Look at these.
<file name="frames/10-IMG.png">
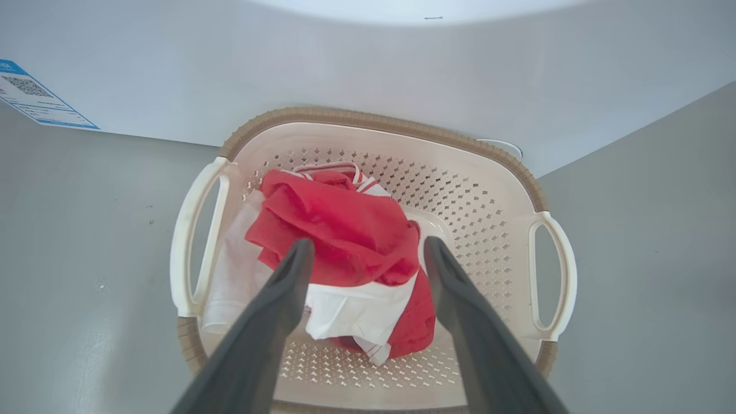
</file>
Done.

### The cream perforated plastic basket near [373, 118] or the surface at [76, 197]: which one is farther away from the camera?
the surface at [76, 197]

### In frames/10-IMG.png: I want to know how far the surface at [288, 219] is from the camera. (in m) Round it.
0.18 m

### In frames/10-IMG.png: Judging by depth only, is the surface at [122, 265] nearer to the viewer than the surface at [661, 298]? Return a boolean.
true

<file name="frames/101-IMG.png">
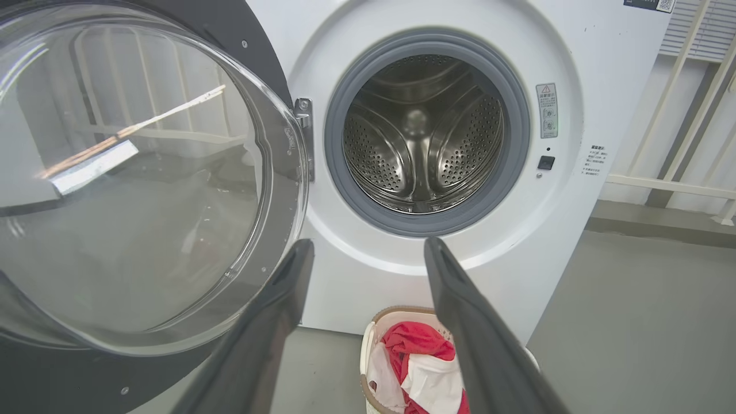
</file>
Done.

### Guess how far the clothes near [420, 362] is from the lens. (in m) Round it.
0.48 m

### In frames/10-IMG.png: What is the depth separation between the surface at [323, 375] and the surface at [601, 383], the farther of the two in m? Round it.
0.22 m

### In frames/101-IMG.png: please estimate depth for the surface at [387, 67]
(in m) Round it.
0.44 m

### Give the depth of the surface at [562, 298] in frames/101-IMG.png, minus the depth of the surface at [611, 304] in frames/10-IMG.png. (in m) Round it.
0.40 m

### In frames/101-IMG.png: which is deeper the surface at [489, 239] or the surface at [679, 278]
the surface at [679, 278]

